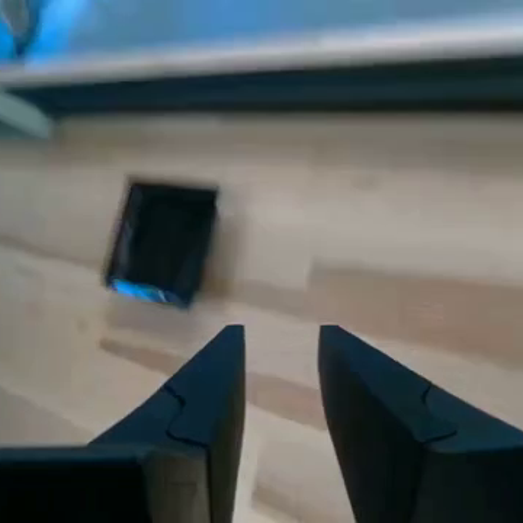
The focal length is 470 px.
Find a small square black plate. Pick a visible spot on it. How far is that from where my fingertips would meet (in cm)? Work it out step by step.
Where the fingertips would meet: at (289, 342), depth ≈ 10.9 cm
Small square black plate: at (154, 269), depth ≈ 25.0 cm
Forward = object depth − fingertip depth = 25.0 − 10.9 = 14.1 cm
Right of the fingertips ≈ -5.8 cm
Down from the fingertips ≈ -1.5 cm
Distance = √(forward² + right² + down²) = √(14.1² + (-5.8)² + (-1.5)²) = 15.3 cm
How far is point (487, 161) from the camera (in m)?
0.186
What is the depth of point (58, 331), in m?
0.288
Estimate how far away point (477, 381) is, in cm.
17.4
